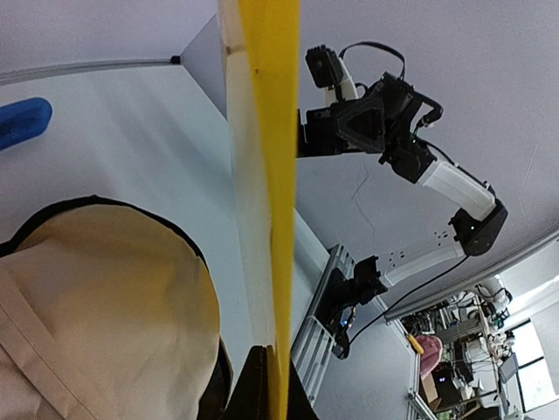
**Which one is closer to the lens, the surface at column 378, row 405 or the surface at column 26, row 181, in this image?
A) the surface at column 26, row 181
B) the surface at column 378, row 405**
A

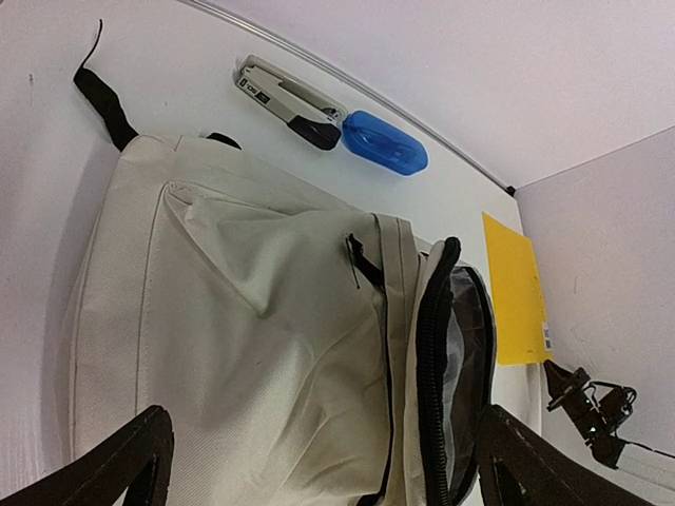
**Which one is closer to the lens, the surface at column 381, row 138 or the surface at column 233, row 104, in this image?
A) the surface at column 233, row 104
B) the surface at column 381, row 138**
A

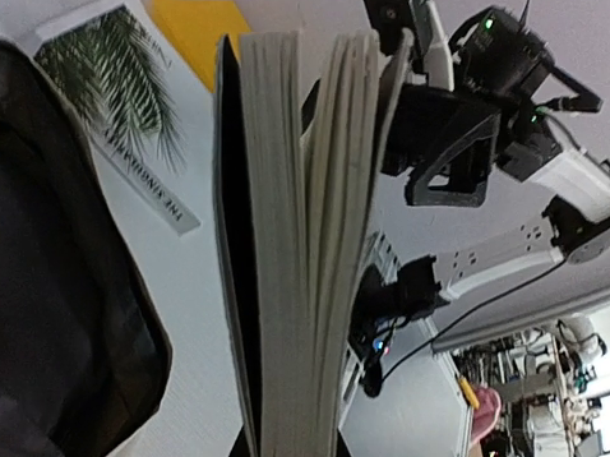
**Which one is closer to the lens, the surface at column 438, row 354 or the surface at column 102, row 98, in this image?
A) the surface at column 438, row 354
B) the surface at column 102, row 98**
B

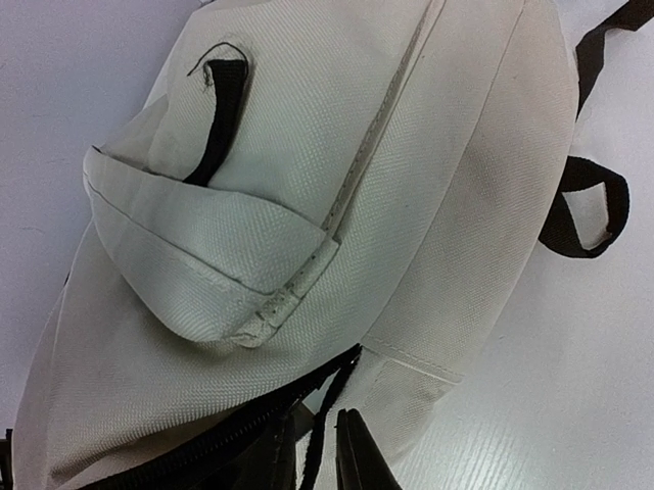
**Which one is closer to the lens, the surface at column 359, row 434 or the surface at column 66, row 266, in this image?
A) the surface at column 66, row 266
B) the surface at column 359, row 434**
B

